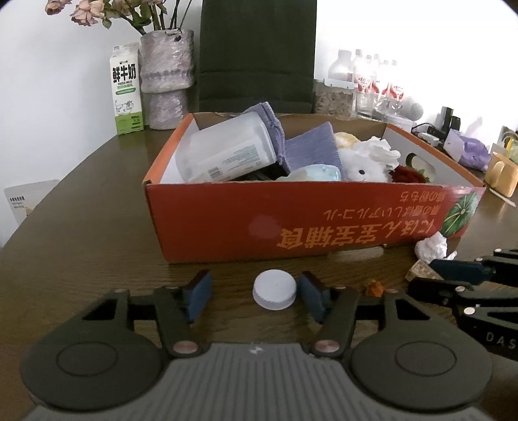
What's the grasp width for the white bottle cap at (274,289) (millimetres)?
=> 29 mm wide.
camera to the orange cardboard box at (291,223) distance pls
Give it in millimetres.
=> About 165 mm from the camera.
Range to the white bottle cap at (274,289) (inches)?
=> I'd say 6.2 in.
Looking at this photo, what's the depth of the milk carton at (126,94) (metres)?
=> Close to 0.464 m.
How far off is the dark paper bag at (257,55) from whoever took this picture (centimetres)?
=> 43.8 cm or so.
